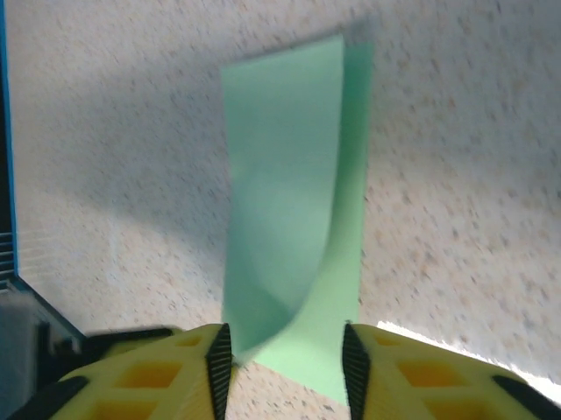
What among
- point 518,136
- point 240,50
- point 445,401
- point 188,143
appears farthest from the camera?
point 188,143

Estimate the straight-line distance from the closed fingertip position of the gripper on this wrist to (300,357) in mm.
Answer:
131

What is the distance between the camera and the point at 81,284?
0.422 m

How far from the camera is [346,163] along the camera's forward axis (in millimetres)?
181

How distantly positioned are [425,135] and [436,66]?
1.18 inches

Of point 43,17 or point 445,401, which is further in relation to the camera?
point 43,17

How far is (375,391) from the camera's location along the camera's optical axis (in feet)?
0.213

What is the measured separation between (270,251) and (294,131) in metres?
0.076

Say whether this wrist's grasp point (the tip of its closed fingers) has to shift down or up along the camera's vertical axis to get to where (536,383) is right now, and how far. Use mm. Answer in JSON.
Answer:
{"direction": "down", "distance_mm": 34}

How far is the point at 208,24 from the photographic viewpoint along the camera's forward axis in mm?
239

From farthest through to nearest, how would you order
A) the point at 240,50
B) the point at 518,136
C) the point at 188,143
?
the point at 188,143 → the point at 240,50 → the point at 518,136

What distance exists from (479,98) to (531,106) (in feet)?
0.061

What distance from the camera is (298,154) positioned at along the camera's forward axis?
0.200m

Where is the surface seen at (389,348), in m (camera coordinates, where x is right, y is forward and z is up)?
(0.023, 0.074, -0.029)

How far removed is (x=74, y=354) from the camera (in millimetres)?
142

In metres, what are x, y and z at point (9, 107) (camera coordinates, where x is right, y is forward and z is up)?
(-0.454, 0.566, 0.178)

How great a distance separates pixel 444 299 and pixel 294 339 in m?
0.096

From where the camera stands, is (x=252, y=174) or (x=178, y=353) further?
(x=252, y=174)

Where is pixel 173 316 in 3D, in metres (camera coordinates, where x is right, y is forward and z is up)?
(-0.093, 0.296, -0.089)

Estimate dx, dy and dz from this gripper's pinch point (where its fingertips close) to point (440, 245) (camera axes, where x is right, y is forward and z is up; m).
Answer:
(0.070, 0.062, 0.020)

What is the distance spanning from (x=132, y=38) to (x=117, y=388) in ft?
1.063

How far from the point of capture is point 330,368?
0.650 feet

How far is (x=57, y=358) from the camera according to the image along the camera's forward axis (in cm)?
13.9

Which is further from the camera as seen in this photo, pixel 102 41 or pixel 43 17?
pixel 43 17

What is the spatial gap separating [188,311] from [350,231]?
16.6cm

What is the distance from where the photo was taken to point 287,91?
0.658 ft

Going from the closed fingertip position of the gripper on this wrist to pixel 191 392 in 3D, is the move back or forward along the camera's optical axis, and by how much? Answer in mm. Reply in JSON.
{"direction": "back", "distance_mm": 32}
